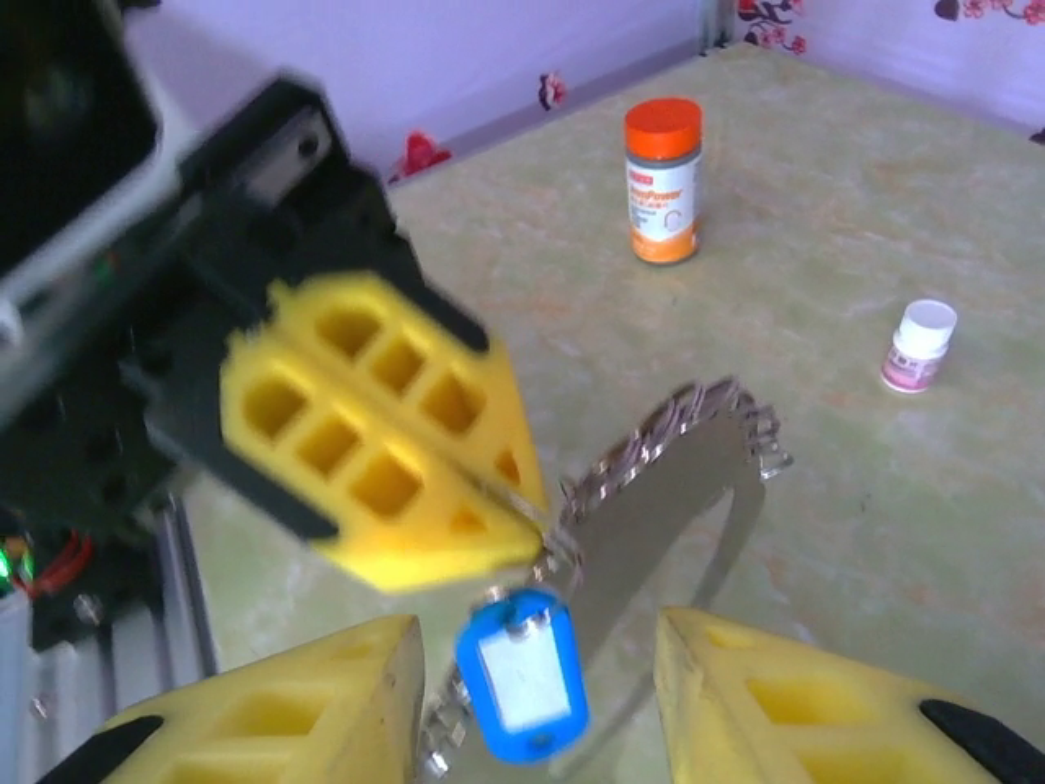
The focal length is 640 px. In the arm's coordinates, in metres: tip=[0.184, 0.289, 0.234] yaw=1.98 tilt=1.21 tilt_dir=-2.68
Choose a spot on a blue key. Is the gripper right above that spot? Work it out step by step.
Blue key: pixel (523, 683)
Where the gripper would land: (570, 726)
Offset right in the picture ≈ -0.007 m
Offset up in the picture ≈ 0.005 m
Picture right, in the arm's axes = (cos(yaw), sin(yaw)) = (cos(1.98), sin(1.98)) = (-0.398, 0.917)
Picture up, in the arm's axes = (-sin(yaw), cos(yaw)) = (-0.917, -0.398)
Move = offset right * picture right + offset up * picture up = -0.007 * (-0.398, 0.917) + 0.005 * (-0.917, -0.398) = (-0.002, -0.008) m
Goal = tip + move = (0.184, 0.289) + (-0.002, -0.008) = (0.182, 0.281) m
Distance to move = sqrt((-0.002)^2 + (-0.008)^2) = 0.008 m
Lined up (within 0.02 m)? 0.008 < 0.02, so yes
